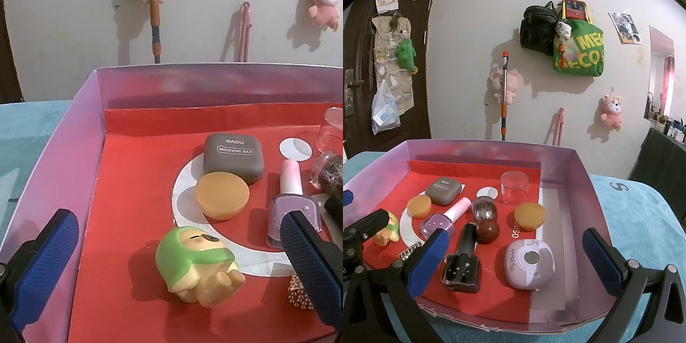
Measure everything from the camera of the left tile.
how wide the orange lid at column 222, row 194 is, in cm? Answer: about 3.7cm
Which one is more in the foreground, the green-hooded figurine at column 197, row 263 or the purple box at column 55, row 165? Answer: the green-hooded figurine
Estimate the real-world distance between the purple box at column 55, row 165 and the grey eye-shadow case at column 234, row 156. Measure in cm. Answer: about 13.1cm
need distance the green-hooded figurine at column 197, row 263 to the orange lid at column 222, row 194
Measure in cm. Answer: about 7.1cm
